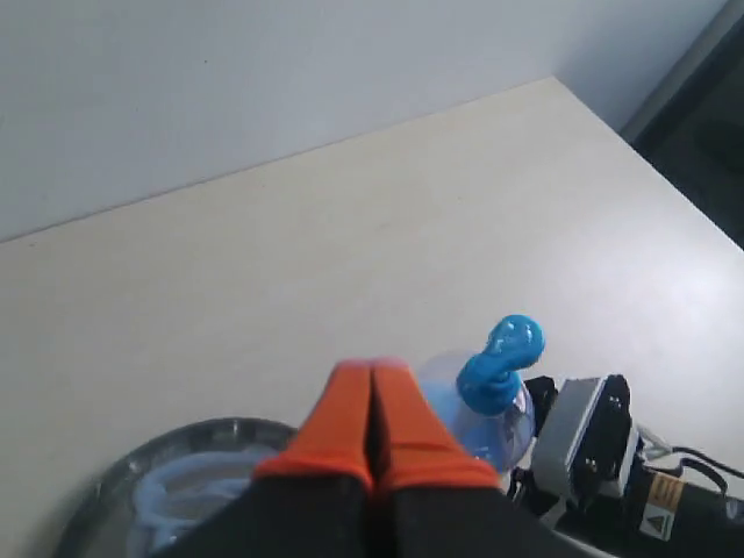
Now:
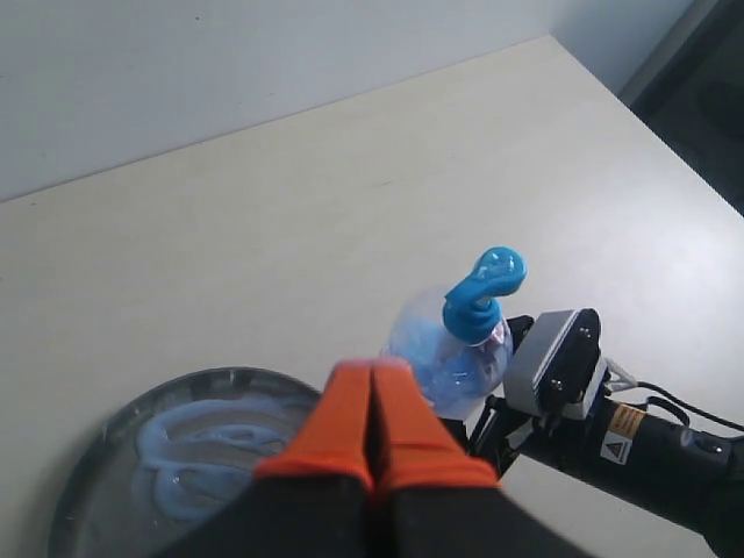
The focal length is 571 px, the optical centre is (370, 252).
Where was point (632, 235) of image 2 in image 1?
[642, 278]
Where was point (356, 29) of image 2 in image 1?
[364, 71]
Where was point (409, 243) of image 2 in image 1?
[416, 285]
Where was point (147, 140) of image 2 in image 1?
[151, 179]
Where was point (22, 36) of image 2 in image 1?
[28, 77]
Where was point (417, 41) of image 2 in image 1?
[424, 82]
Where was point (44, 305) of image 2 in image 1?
[40, 350]
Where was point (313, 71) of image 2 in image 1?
[320, 111]
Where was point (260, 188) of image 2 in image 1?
[265, 228]
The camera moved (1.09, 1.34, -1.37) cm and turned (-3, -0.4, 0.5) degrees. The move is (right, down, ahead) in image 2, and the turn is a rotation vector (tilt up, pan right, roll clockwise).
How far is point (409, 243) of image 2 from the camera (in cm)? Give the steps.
Same point in image 1: (416, 285)
Lens distortion: small
With the camera's turn undone = (416, 285) rotated by (3, 0.4, -0.5) degrees = (420, 255)
Shift in y = 255 - 243 = 12 px
Pixels from centre = 255 - 252 = 3 px
Depth = (focal length · move down - pixels from centre · move ahead) / shift = (571 · 1.34 - 3 · (-1.37)) / 12 = (765.14 - (-4.11)) / 12 = 769.25 / 12 = 64.1 cm
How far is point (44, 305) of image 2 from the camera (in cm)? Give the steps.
Same point in image 1: (40, 350)
Lens distortion: small
With the camera's turn undone = (40, 350) rotated by (3, 0.4, -0.5) degrees = (49, 322)
Shift in y = 322 - 305 = 17 px
Pixels from centre = 322 - 252 = 70 px
Depth = (focal length · move down - pixels from centre · move ahead) / shift = (571 · 1.34 - 70 · (-1.37)) / 17 = (765.14 - (-95.9)) / 17 = 861.04 / 17 = 50.6 cm
